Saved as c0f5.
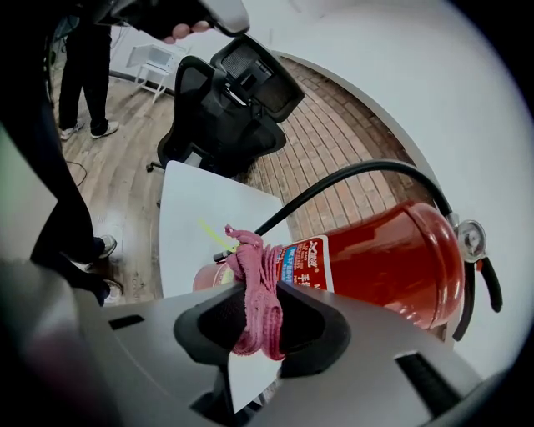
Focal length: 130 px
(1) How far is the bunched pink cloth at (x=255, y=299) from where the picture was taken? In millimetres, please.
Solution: I'd say 91 mm.
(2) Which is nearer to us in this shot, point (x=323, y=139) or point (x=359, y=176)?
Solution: Point (x=359, y=176) is in front.
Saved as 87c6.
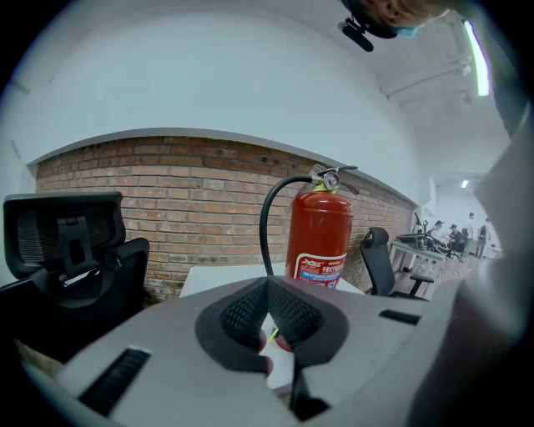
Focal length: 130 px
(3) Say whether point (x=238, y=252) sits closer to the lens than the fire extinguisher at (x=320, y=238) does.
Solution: No.
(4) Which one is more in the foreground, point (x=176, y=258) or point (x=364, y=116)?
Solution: Point (x=176, y=258), by the look of it.
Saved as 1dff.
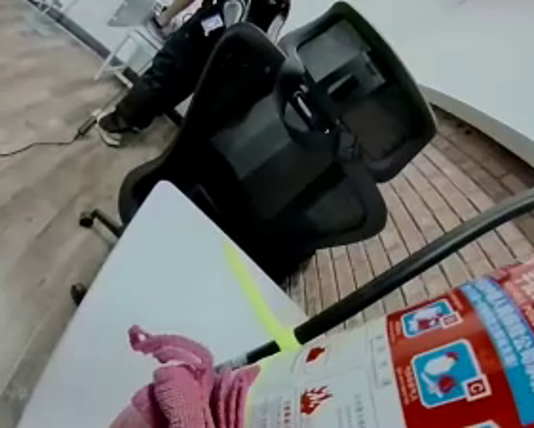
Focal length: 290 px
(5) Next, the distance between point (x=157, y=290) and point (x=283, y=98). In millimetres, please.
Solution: They're about 406 mm apart.
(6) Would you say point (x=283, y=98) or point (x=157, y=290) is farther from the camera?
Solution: Point (x=283, y=98), I'd say.
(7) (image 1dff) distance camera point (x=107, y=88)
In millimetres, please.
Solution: 1933 mm, roughly.
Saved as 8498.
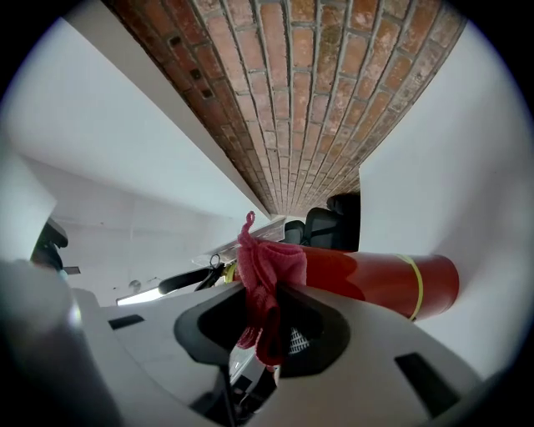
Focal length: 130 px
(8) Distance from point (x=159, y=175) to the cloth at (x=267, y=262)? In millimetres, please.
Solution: Somewhere around 946 mm.
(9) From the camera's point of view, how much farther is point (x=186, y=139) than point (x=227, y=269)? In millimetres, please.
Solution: Depth difference is 147 mm.
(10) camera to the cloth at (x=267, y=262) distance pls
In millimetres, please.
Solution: Around 95 mm.
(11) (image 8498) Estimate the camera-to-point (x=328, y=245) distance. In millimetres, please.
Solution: I'd estimate 689 mm.
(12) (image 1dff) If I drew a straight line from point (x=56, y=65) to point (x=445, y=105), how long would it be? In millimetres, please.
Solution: Around 2156 mm, point to point.
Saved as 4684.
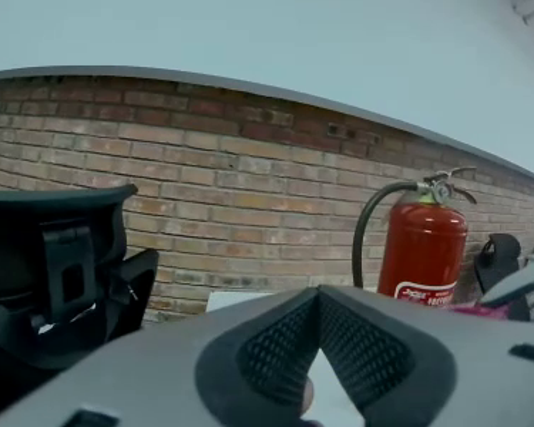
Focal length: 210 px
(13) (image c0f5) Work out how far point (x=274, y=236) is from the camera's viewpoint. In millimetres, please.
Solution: Point (x=274, y=236) sits about 583 mm away.
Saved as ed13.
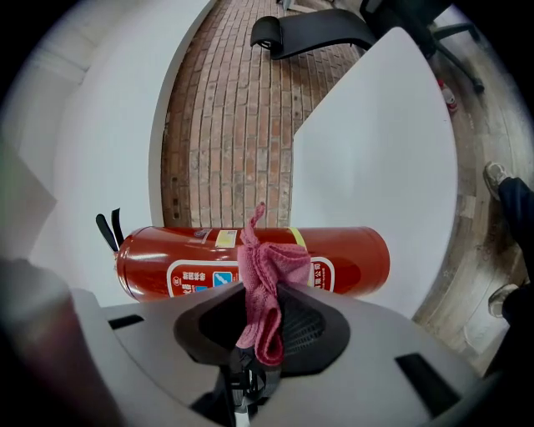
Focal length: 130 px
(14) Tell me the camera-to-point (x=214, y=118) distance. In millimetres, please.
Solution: The depth is 524 mm.
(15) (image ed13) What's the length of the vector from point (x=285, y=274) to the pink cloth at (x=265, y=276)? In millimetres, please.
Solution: Straight line: 19 mm.
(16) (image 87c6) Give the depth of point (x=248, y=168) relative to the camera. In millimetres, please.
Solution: 669 mm from the camera.
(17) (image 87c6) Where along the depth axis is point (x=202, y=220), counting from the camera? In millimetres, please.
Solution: 626 mm or so.
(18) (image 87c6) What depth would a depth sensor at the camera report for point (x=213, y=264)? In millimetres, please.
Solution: Point (x=213, y=264) sits about 666 mm away.
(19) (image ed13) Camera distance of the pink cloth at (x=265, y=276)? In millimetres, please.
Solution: I'd estimate 100 mm.
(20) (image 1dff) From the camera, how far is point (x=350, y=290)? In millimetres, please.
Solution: Close to 861 mm.
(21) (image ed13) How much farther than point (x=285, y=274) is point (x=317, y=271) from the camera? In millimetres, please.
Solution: Something like 25 mm.
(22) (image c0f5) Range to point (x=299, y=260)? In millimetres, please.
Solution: Roughly 116 mm.
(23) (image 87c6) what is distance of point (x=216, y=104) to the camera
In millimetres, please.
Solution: Roughly 440 mm.
